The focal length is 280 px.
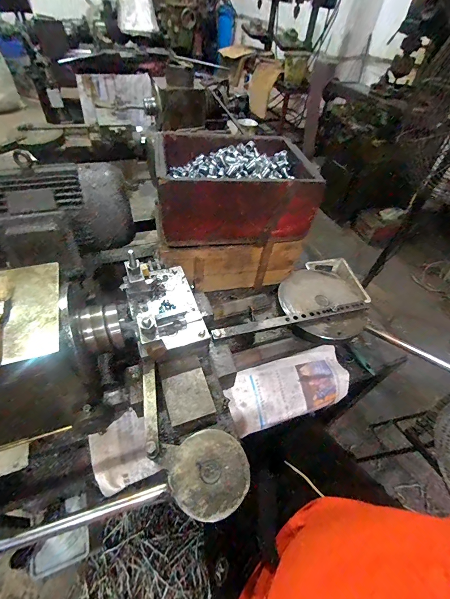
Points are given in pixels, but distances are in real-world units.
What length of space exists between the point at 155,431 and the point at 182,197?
1.431 ft

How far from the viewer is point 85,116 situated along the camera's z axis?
7.596 feet

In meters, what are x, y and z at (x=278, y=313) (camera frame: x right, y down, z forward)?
(0.116, 0.031, 0.612)

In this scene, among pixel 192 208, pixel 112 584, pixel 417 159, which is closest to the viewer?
pixel 192 208

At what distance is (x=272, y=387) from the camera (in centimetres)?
59.4

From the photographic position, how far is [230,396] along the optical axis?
574 millimetres

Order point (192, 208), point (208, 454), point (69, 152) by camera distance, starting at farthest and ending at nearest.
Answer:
point (69, 152), point (192, 208), point (208, 454)

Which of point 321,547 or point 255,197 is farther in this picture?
point 255,197

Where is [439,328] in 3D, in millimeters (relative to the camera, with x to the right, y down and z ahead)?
(1334, 179, 1759)

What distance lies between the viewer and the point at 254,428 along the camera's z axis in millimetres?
563

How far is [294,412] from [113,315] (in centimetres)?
41.3

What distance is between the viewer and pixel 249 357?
520 millimetres

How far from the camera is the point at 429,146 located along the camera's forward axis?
2062 mm

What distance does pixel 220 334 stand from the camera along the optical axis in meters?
0.52

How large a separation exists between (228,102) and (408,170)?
1.89 m

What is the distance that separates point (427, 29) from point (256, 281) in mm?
2060

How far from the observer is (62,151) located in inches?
43.82

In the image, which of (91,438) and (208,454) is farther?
(91,438)

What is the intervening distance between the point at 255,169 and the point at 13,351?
1.889 feet

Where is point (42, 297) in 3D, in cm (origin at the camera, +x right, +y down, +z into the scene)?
(-23.3, -0.3, 36.2)

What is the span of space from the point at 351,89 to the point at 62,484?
9.364 feet

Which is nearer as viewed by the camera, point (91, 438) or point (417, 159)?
point (91, 438)

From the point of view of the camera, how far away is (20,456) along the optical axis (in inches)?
19.51
